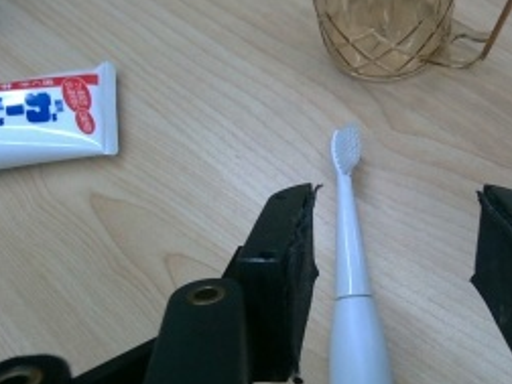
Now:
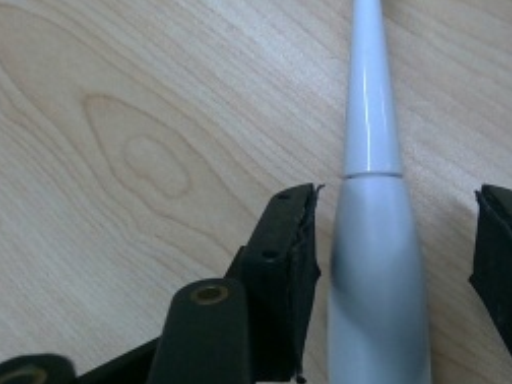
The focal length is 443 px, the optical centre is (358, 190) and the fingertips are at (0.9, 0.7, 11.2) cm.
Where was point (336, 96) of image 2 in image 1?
[328, 248]
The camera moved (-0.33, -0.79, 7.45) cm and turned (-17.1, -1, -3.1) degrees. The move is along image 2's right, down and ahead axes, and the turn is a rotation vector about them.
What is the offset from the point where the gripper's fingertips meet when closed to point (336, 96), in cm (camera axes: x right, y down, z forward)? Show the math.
Same point in image 1: (328, 248)
Lens distortion: small
With the camera's turn undone = (328, 248) rotated by (17.1, 1, 3.1) degrees = (336, 113)
Disparity in y = 113 - 96 = 17 px
Pixels from centre = 113 - 190 = -77 px
Depth = (focal length * move down - pixels from centre * move ahead) / disparity = (443 * (-0.79) - (-77) * 7.45) / 17 = (-349.97 - (-573.65)) / 17 = 223.68 / 17 = 13.2 cm
Right of the camera = (x - centre x) * depth / focal length = (336 - 358) * 13.2 / 443 = -0.7 cm
Down from the camera = (y - centre y) * depth / focal length = (96 - 190) * 13.2 / 443 = -2.8 cm
Offset = (right, down, depth) - fingertips = (-0.7, -2.8, 13.2) - (0.9, 0.7, 11.2) = (-1.6, -3.5, 2.0) cm
Between the fingers? no
